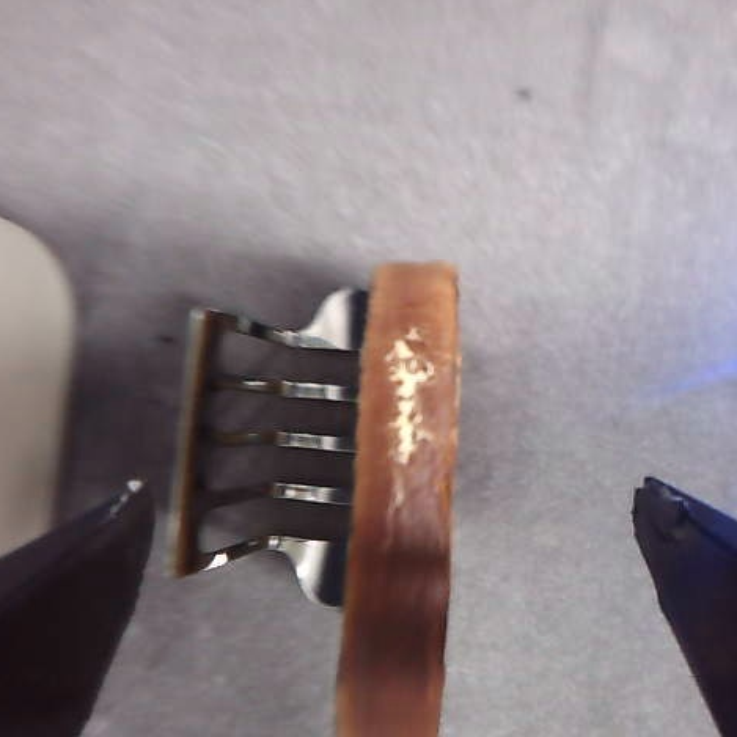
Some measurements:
up-down alignment to the slice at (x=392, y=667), tool frame	1.7 cm down
the slice lateral position vs fingertips	0.1 cm to the left
